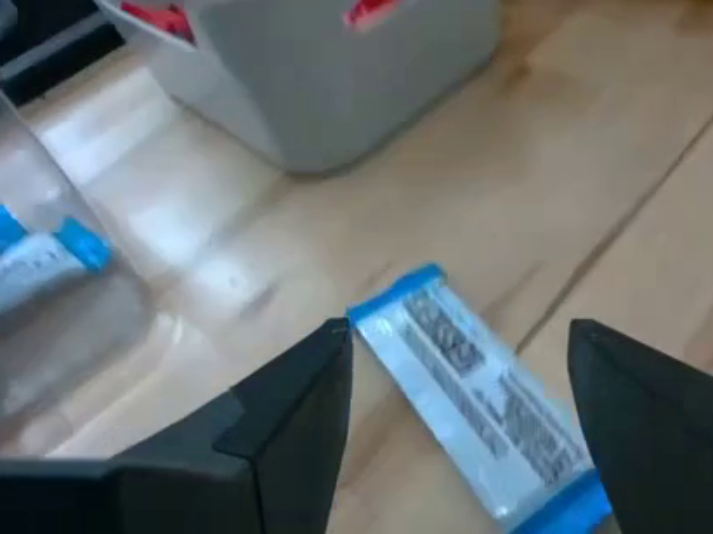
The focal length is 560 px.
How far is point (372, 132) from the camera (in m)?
0.224
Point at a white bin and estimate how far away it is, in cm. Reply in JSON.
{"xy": [311, 85], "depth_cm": 19.7}
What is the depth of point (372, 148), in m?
0.229
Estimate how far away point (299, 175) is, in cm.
23.4
